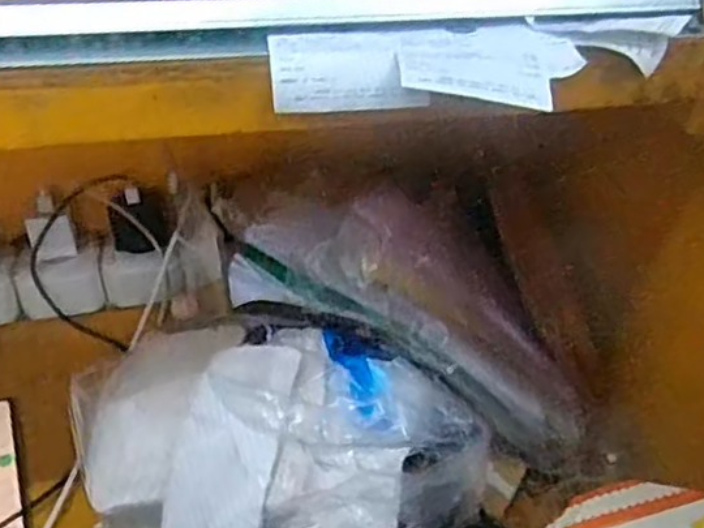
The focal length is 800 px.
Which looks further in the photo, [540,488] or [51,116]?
[540,488]

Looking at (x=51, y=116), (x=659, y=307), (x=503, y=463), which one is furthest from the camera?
(x=503, y=463)

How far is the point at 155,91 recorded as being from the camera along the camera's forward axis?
1.329 feet

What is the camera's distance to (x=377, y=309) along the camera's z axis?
2.004ft

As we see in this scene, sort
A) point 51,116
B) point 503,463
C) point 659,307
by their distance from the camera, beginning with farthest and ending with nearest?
point 503,463 → point 659,307 → point 51,116

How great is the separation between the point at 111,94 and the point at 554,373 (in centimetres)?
42.6

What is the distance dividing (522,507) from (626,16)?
15.37 inches

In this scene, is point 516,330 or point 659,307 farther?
point 516,330

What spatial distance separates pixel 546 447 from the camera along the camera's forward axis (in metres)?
0.636

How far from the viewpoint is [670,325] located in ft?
1.892

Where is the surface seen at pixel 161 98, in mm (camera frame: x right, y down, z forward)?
(-94, -83, 407)

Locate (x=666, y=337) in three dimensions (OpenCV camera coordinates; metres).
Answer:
(0.237, 0.055, 0.584)

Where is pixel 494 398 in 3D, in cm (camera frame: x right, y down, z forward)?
(11.4, 10.5, 62.8)

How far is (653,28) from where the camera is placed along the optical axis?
41.5cm

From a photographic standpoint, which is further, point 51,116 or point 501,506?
point 501,506

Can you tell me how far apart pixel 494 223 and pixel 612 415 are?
191 millimetres

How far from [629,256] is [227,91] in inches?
13.78

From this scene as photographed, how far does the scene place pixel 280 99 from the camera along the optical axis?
40.1 centimetres

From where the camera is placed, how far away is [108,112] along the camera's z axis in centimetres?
40.8

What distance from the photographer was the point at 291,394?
21.02 inches

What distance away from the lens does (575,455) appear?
632 mm

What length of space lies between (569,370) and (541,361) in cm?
2.7

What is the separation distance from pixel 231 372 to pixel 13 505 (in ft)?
0.789
